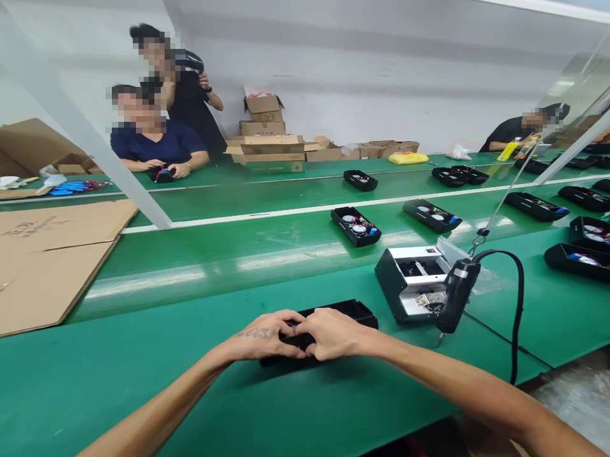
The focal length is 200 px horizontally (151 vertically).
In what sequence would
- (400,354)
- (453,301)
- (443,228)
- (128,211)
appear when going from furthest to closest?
(128,211) → (443,228) → (453,301) → (400,354)

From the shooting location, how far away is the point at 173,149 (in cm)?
136.4

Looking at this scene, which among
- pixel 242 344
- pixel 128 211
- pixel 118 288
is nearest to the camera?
pixel 242 344

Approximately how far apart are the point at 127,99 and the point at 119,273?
1.238 m

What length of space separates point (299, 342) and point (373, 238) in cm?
45.0

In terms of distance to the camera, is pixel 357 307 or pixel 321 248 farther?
pixel 321 248

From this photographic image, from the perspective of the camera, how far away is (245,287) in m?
0.565

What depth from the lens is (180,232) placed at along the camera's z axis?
78.3cm

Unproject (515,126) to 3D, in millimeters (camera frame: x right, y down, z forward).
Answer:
(1909, -1223, 1604)

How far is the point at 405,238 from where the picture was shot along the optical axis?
717mm

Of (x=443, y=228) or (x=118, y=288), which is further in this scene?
(x=443, y=228)

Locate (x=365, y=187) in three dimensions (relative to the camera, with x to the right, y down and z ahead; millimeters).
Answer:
(326, -291, 1025)

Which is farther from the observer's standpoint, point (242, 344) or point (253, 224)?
point (253, 224)

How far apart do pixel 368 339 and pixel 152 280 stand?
60.5cm

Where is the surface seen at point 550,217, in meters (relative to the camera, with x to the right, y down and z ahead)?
(1.097, -0.065, 0.776)

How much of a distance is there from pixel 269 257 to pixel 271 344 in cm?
35.8

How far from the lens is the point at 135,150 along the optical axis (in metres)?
1.323

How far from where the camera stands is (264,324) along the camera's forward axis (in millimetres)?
347

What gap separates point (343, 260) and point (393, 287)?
0.210 meters

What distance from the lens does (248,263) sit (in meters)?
0.642

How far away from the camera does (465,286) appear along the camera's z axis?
33.7 centimetres

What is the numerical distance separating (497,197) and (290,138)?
129.5cm

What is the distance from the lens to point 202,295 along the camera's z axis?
0.550m
